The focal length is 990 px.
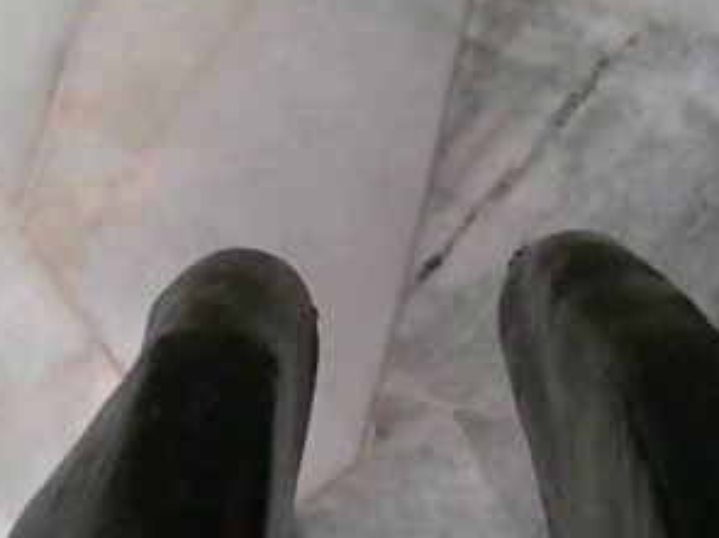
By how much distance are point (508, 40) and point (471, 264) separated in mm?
155

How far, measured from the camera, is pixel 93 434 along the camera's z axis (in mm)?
80

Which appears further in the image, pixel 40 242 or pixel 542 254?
pixel 40 242

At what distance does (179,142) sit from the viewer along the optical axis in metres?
0.662

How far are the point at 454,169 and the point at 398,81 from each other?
6.9 cm

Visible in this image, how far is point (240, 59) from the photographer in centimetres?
67.3

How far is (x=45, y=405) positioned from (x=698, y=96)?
0.488m

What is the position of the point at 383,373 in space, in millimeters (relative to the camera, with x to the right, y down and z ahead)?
(16, 71, 660)

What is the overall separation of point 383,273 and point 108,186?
18.8cm

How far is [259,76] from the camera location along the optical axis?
67.3cm

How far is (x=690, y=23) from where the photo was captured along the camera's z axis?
70.5cm

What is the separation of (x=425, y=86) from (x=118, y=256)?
233mm

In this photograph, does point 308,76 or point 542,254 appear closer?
point 542,254

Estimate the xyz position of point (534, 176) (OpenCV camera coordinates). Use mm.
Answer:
(119, -62, 682)

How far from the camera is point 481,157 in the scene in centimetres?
68.0

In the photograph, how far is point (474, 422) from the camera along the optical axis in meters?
0.661

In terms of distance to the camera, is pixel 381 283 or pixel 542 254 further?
pixel 381 283

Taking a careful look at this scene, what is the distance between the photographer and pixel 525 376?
0.338ft

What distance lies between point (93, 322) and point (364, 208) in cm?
19.2

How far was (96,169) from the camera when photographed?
2.153ft

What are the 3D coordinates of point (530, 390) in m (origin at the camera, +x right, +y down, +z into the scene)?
(0.017, 0.012, 0.100)
